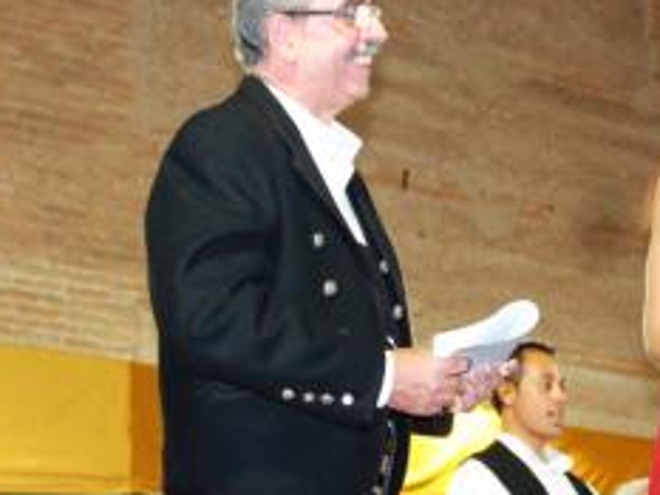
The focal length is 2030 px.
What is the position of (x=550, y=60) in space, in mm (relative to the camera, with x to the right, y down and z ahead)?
(1114, -942, 10172)

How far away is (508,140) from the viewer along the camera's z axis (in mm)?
9844

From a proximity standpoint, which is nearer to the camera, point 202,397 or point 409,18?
point 202,397

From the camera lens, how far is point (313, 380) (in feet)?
9.93

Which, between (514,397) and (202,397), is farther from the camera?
(514,397)

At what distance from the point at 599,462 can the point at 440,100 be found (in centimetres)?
189

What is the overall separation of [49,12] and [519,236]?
2.56 metres

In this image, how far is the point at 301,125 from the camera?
3.39m

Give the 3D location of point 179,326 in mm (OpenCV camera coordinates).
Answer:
(-224, 118, 3050)

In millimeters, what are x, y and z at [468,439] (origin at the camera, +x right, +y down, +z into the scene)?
(591, 819, 8641)

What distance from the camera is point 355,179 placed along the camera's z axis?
349 centimetres

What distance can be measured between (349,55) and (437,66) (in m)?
6.29

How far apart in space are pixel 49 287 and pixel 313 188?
5.05 meters

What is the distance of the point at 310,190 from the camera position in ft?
10.7

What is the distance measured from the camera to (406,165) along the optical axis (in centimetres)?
943

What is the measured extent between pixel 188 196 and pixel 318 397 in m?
0.39

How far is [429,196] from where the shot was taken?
9463 mm

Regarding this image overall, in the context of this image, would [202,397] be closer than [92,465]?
Yes

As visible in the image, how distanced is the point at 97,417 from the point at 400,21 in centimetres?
295

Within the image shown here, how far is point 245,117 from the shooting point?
129 inches

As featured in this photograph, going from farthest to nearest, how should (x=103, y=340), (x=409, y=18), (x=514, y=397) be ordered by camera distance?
1. (x=409, y=18)
2. (x=103, y=340)
3. (x=514, y=397)

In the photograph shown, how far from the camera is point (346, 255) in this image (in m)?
3.26

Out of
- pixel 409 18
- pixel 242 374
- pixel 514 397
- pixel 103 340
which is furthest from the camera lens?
pixel 409 18
